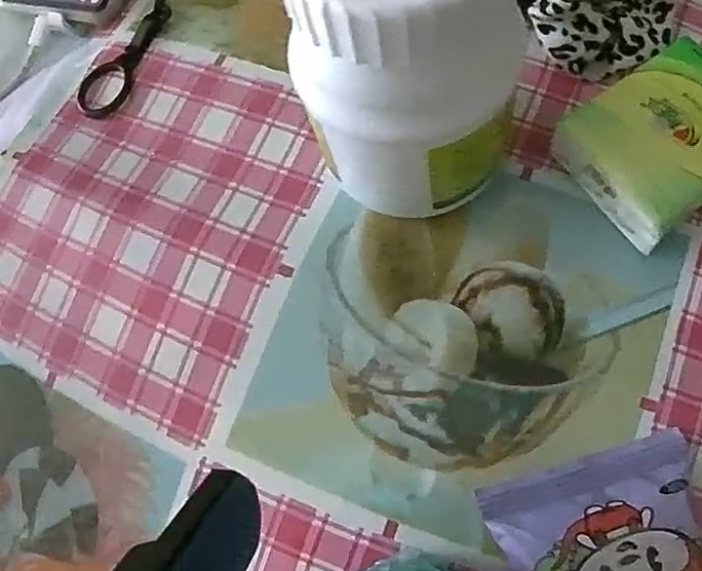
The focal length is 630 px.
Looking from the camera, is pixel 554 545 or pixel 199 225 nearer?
pixel 554 545

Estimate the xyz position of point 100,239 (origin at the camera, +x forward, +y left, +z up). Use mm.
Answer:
(208, 89, 16)

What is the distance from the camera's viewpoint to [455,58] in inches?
4.69

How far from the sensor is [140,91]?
228 millimetres

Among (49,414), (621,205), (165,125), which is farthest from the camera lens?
(165,125)

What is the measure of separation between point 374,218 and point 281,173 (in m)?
0.04

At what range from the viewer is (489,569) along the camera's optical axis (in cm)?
15.9

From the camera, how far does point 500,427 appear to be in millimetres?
172

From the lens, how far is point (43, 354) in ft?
0.65

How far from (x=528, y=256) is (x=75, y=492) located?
6.47 inches

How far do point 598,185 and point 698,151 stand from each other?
0.03 metres

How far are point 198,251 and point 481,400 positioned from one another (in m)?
0.10

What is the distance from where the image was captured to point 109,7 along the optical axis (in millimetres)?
240

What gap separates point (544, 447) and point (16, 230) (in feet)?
0.65

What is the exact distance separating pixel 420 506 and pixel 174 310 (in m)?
0.10

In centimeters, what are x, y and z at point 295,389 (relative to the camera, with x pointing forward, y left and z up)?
(18.6, 1.7, -3.0)

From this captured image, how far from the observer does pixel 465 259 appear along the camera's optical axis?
0.19 meters

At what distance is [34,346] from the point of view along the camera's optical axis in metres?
0.20

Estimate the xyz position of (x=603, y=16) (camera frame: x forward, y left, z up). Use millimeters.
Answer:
(184, -80, 91)

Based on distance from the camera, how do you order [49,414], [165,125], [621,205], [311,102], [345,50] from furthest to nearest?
[165,125], [49,414], [621,205], [311,102], [345,50]

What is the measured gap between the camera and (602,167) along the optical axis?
0.17 metres

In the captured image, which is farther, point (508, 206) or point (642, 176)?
point (508, 206)
